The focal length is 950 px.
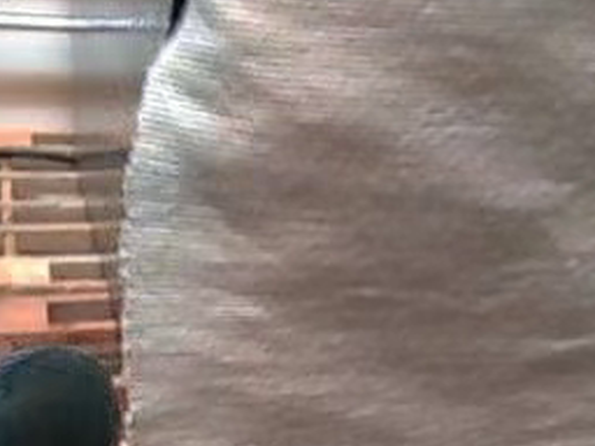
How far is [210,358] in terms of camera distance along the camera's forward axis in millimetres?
221

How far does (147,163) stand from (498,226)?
8.4 centimetres

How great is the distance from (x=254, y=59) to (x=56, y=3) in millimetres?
495

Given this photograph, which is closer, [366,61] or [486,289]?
[366,61]

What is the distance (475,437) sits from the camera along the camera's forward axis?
259mm

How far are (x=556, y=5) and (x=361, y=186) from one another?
0.187 feet

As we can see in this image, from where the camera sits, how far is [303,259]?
0.217 meters

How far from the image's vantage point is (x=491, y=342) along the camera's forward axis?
24.5 cm

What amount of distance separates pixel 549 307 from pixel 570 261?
1.4 centimetres

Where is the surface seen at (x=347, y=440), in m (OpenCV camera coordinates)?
(0.013, 0.057, 0.245)

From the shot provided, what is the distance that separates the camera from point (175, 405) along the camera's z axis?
222mm

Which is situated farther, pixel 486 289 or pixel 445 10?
pixel 486 289

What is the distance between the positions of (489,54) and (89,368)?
0.448ft

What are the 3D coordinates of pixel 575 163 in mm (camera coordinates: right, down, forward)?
(66, -14, 226)

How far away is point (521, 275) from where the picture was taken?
0.237 meters

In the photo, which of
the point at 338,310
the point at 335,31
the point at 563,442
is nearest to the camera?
the point at 335,31

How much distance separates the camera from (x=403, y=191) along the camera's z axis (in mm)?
216

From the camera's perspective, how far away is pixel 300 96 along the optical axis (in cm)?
20.1

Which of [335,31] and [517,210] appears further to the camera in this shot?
[517,210]

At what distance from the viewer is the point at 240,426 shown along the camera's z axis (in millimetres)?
231

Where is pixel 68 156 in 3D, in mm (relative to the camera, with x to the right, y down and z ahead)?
(-152, -42, 646)

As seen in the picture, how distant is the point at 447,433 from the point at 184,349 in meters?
0.082

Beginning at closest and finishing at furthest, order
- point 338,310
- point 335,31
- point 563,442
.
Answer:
point 335,31, point 338,310, point 563,442
